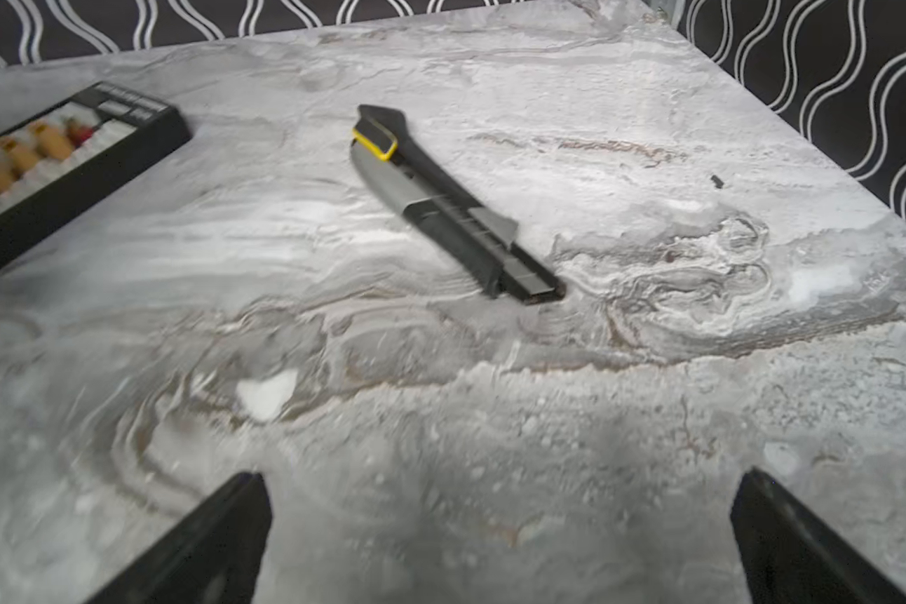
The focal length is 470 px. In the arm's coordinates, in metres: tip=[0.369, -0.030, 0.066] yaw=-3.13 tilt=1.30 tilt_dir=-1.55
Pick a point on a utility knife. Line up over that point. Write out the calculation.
Utility knife: at (452, 202)
Going straight down, the gripper lands at: (511, 583)
Offset right in the picture ≈ -0.027 m
Offset up in the picture ≈ 0.132 m
Picture right, in the arm's axes = (cos(yaw), sin(yaw)) = (cos(-3.13), sin(-3.13)) = (-1.000, -0.012)
Picture up, in the arm's axes = (-sin(yaw), cos(yaw)) = (0.012, -1.000)
Move = offset right * picture right + offset up * picture up = -0.027 * (-1.000, -0.012) + 0.132 * (0.012, -1.000) = (0.029, -0.132) m
Goal = tip + move = (0.369, -0.030) + (0.029, -0.132) = (0.398, -0.162) m
Distance to move = sqrt(0.029^2 + (-0.132)^2) = 0.135 m
Lined up already (within 0.02 m)? 0.135 >= 0.02, so no
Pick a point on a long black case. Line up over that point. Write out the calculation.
Long black case: at (3, 186)
Going straight down, the gripper lands at: (511, 583)
Offset right in the picture ≈ -0.240 m
Offset up in the picture ≈ 0.138 m
Picture right, in the arm's axes = (cos(yaw), sin(yaw)) = (cos(-3.13), sin(-3.13)) = (-1.000, -0.012)
Picture up, in the arm's axes = (-sin(yaw), cos(yaw)) = (0.012, -1.000)
Move = offset right * picture right + offset up * picture up = -0.240 * (-1.000, -0.012) + 0.138 * (0.012, -1.000) = (0.242, -0.135) m
Goal = tip + move = (0.369, -0.030) + (0.242, -0.135) = (0.611, -0.165) m
Distance to move = sqrt(0.242^2 + (-0.135)^2) = 0.277 m
Lined up already (within 0.02 m)? 0.277 >= 0.02, so no
